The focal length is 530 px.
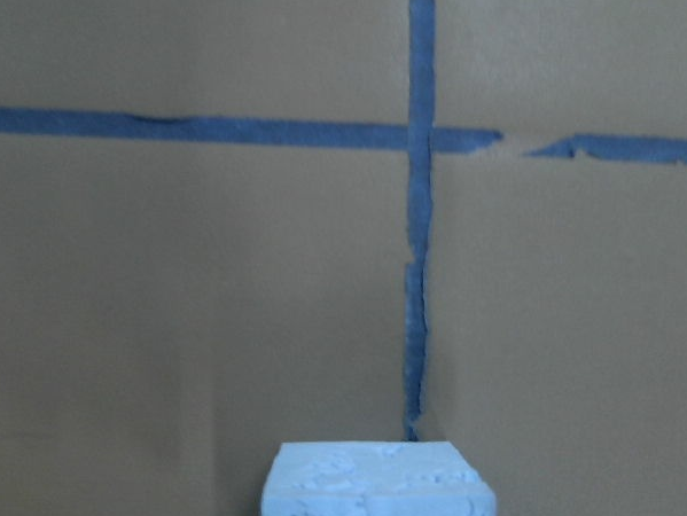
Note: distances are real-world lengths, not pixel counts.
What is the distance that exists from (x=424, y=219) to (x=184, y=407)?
0.113m

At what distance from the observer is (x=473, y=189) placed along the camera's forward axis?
0.205 meters

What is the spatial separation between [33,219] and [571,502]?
0.226 meters

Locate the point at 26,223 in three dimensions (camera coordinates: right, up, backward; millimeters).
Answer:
(-118, 13, -197)

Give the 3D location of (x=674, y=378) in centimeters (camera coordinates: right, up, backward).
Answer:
(12.5, -4.6, -20.2)

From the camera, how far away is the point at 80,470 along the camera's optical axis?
190 millimetres

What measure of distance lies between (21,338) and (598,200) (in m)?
0.222

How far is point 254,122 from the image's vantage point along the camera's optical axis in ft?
0.667

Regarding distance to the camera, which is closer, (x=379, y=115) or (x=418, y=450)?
(x=418, y=450)

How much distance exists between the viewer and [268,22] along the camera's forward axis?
0.206m

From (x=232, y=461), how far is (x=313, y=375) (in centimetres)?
4.3

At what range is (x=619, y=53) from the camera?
0.693 feet

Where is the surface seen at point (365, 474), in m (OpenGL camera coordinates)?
(0.006, -0.063, -0.154)

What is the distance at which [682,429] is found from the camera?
7.90 inches

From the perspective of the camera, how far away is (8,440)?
190 millimetres

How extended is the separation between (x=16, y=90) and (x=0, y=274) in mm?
70

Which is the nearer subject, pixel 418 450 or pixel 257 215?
pixel 418 450

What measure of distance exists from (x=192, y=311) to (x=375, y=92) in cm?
10.8

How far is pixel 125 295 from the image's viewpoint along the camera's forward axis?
7.72 inches

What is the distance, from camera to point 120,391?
0.193m

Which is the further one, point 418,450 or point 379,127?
point 379,127
